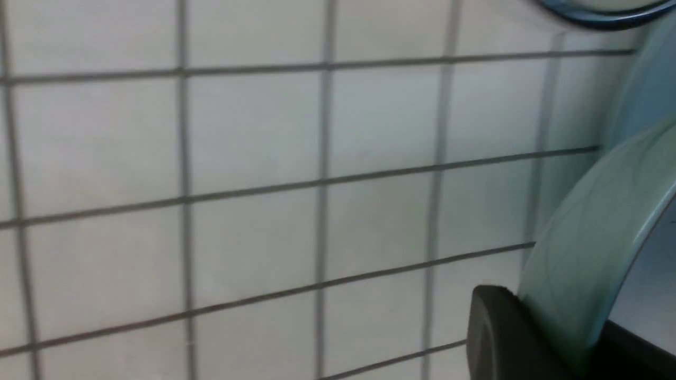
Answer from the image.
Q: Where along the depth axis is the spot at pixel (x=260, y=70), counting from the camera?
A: 0.151 m
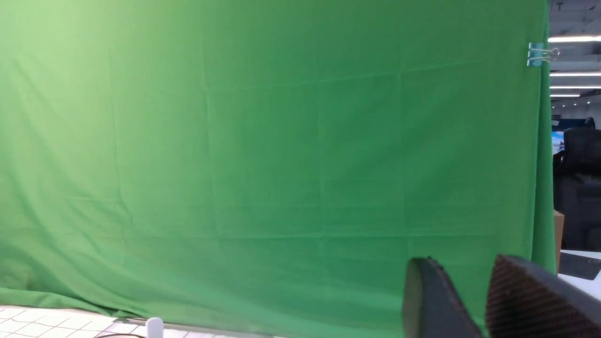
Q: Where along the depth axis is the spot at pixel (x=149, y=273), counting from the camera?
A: 0.784 m
